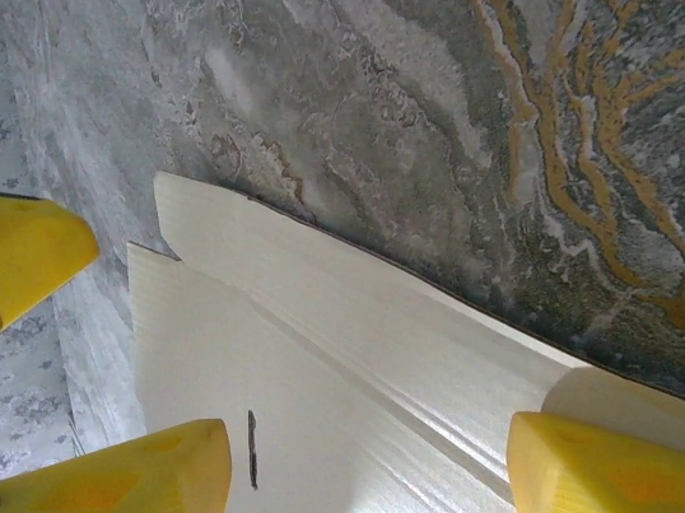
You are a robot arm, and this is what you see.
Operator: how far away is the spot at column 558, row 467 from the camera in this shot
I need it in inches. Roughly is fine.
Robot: Approximately 3 inches
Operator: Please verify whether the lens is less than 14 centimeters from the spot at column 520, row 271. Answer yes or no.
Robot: Yes
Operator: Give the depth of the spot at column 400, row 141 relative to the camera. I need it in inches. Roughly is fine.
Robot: Approximately 4 inches
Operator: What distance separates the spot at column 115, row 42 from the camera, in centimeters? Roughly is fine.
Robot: Approximately 24 centimeters
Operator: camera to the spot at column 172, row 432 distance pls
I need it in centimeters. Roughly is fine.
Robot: Approximately 9 centimeters
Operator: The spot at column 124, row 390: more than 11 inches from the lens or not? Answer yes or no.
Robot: Yes
